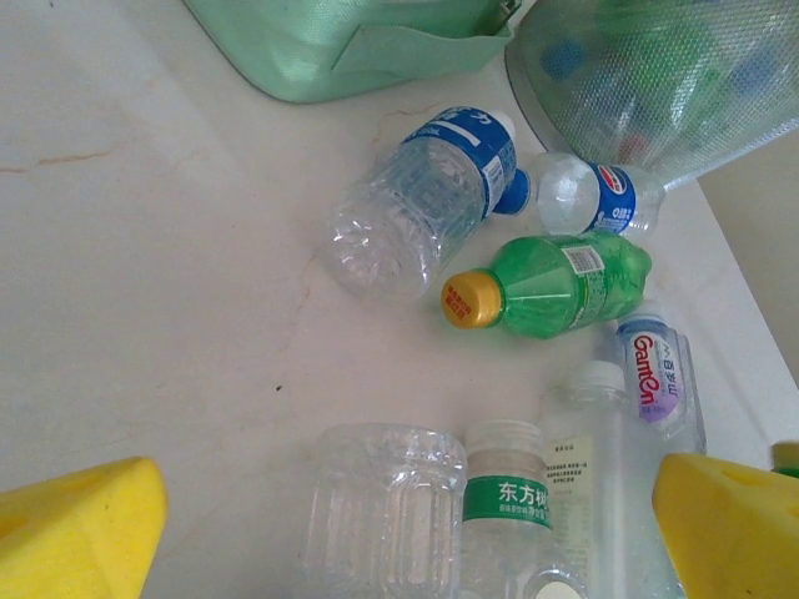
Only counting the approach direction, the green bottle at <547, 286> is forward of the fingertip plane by 171 mm.
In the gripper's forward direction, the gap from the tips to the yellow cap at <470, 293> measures 155 mm.
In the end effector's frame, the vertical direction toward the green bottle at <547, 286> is down.
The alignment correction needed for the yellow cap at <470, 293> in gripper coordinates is 32 mm to the right and 33 mm down.
